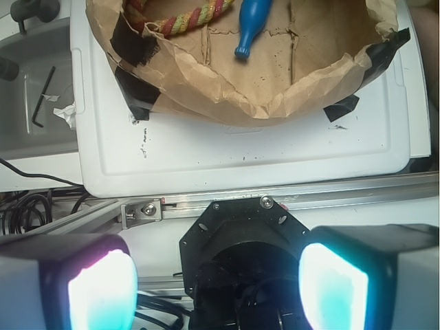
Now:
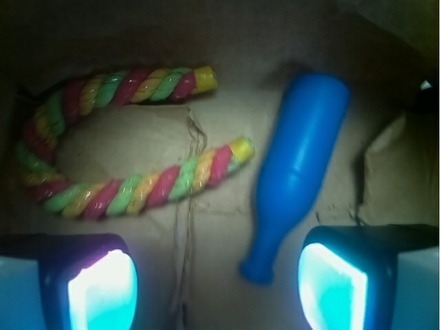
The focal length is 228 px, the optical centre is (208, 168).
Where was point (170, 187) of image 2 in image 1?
[198, 15]
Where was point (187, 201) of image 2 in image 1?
[206, 26]
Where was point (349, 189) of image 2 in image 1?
[285, 18]
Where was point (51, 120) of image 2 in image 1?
out of view
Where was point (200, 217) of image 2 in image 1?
[213, 34]
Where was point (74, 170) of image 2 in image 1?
[153, 17]
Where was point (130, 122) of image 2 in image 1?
out of view
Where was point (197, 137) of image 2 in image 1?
out of view
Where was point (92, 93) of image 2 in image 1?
out of view
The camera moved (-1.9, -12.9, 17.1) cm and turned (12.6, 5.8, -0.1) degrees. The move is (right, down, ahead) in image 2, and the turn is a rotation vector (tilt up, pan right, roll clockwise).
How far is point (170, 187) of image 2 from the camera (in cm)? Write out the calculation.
Same point in image 1: (198, 15)
Lens distortion: too large to triangulate
Depth by eye: about 11.9 cm
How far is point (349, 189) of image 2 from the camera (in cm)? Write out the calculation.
Same point in image 1: (285, 18)
Lens distortion: too large to triangulate
Depth by eye: about 12.9 cm
